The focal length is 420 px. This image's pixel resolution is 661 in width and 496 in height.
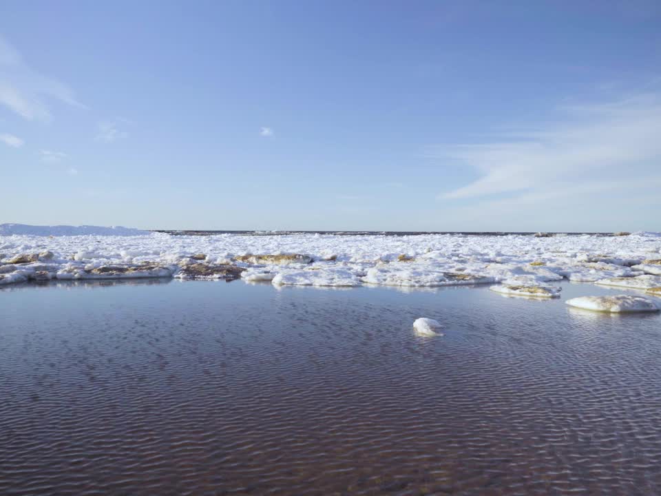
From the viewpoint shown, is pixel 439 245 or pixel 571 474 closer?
pixel 571 474

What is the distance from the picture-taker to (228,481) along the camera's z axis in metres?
6.32

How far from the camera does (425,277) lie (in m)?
27.6

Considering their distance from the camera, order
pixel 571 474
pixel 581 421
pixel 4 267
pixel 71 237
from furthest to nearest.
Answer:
pixel 71 237, pixel 4 267, pixel 581 421, pixel 571 474

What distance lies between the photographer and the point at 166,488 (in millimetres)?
6171

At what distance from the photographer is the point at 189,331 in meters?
14.9

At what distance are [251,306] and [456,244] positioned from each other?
44128 mm

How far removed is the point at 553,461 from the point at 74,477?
24.9ft

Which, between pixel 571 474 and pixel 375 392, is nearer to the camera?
pixel 571 474

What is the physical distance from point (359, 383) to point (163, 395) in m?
4.46

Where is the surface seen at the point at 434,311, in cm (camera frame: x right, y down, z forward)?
(461, 279, 1850)

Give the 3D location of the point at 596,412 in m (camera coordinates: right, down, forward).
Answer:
(5.51, 3.40, 8.64)

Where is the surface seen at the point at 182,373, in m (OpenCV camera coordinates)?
(-3.74, 3.18, 10.74)

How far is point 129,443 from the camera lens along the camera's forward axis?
736 cm

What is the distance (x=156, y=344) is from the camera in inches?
524

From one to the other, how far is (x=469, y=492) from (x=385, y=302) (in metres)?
14.5

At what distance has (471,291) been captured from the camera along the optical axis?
80.8 feet

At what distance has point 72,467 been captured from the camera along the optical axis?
671cm

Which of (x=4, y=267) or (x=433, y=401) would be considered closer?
(x=433, y=401)

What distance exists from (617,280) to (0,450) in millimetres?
31657

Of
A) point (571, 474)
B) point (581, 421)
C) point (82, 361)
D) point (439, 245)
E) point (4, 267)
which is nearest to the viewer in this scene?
point (571, 474)

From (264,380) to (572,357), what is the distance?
8.89 m

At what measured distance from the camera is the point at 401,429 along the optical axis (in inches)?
312
